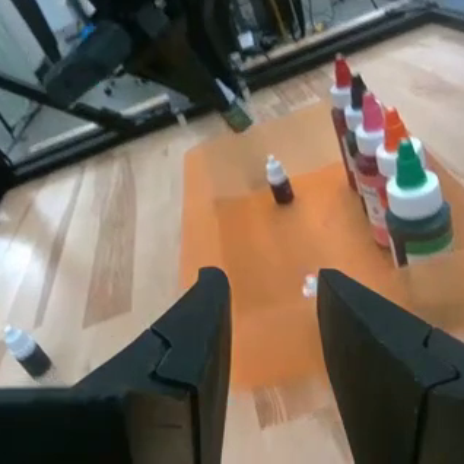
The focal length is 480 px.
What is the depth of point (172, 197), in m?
0.545
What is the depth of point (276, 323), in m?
0.257
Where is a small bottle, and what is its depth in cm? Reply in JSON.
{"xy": [420, 210], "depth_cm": 24.4}
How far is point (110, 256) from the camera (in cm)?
48.5
